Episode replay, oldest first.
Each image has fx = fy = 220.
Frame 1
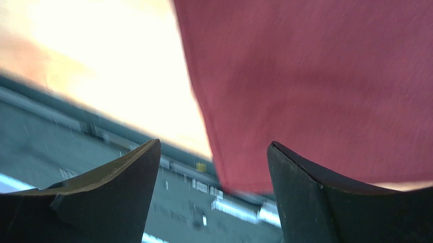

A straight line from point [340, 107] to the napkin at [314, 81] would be 3.5 cm long.
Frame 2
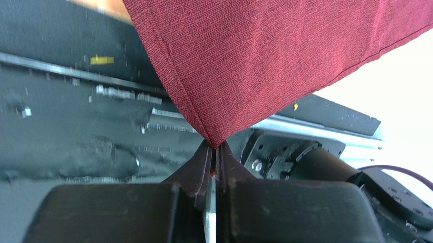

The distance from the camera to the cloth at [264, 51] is 16.2 cm.
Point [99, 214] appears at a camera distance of 3.1 cm.
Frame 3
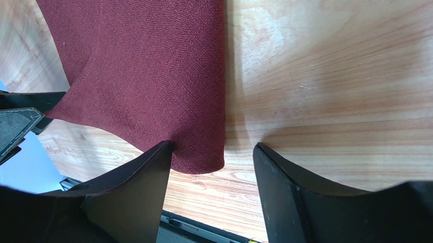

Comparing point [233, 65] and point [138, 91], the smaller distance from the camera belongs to point [233, 65].
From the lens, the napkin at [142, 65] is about 16.7 cm away.
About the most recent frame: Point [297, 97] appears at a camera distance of 11.9 cm.
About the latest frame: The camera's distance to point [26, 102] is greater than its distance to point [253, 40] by 16.4 cm.
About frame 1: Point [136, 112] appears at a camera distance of 24.5 cm.
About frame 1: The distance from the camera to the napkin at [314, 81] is 20.0 cm.
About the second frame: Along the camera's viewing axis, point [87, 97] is 12.3 cm out.
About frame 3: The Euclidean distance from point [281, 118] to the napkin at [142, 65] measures 11.0 cm.
